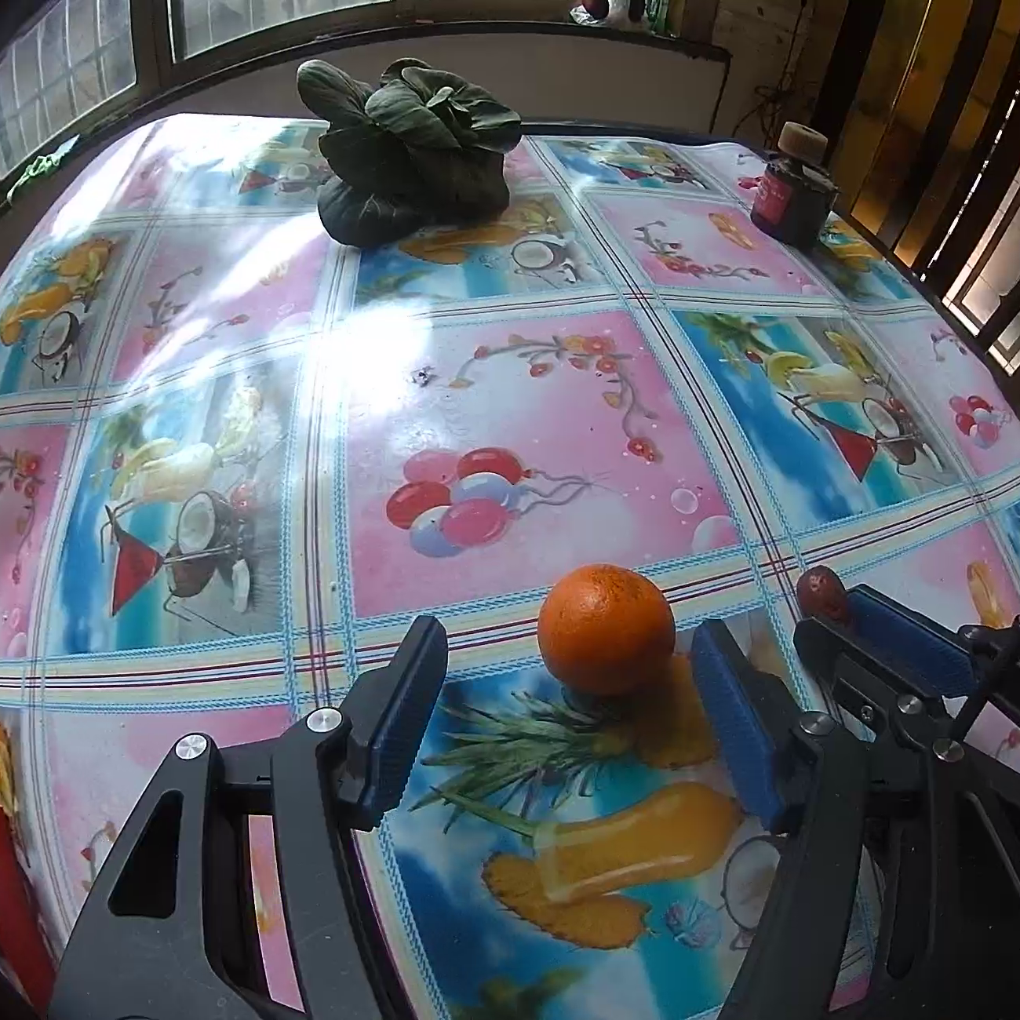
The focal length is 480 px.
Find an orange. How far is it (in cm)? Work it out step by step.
Position in the image: (605, 628)
Endpoints: (537, 631), (675, 631)
Size in pixels = 675 - 537 = 138 px
Real size: about 3.4 cm
Distance = focal length * real size / size in pixels = 480 * 3.4 / 138 = 11.8 cm
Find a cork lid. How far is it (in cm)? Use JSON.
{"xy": [803, 143], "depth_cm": 23.4}
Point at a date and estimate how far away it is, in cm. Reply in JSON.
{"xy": [824, 594], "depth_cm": 13.9}
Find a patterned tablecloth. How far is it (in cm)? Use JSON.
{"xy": [534, 392], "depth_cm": 18.2}
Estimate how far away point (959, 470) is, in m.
0.20
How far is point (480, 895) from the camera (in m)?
0.10
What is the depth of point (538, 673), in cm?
13.1
